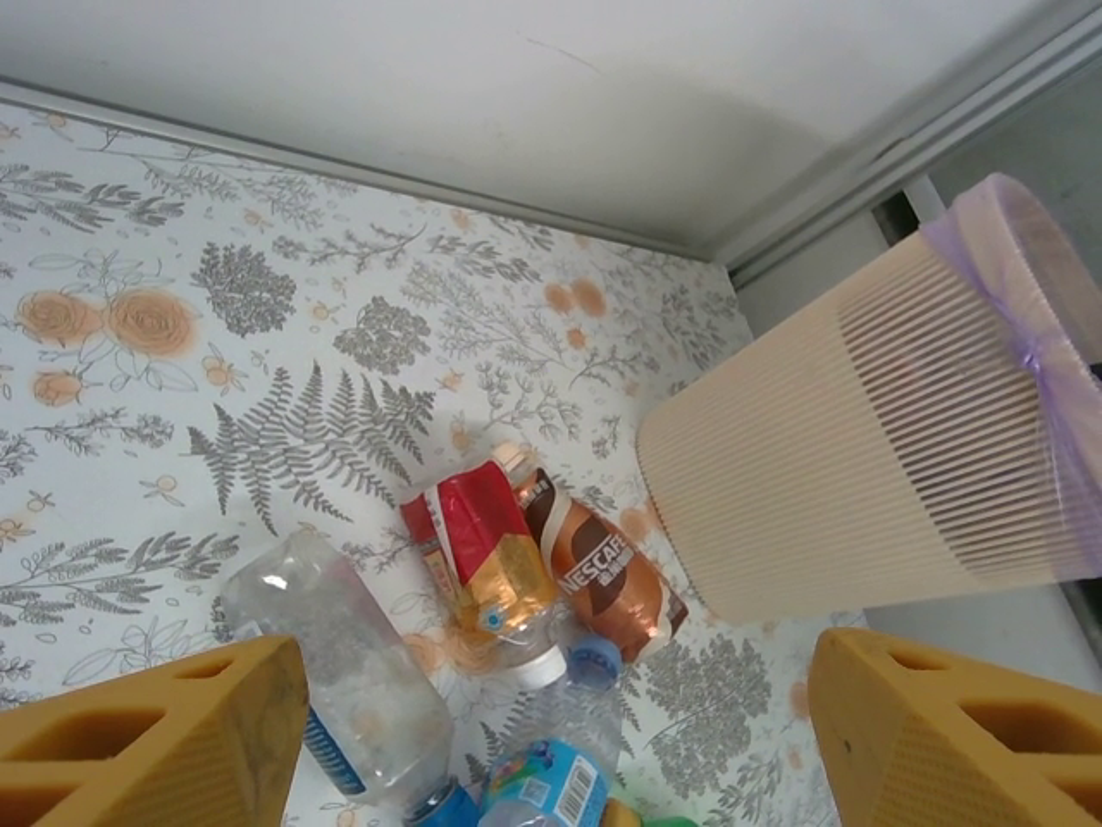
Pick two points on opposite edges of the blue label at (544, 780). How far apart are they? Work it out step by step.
Actual span ≈ 5.7 cm
Endpoints: (494, 771), (607, 792)
Apparent span = √((607 − 494)² + (792 − 771)²) = 115 px
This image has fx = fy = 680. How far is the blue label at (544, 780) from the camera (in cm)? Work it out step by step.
Distance = focal length × actual span ÷ apparent span = 680 × 5.7 ÷ 115 = 33.7 cm
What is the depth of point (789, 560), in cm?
47.5
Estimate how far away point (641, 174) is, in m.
0.69
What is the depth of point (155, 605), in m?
0.31
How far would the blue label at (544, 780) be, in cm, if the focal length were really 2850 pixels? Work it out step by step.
Distance = focal length × actual span ÷ apparent span = 2850 × 5.7 ÷ 115 = 141.3 cm
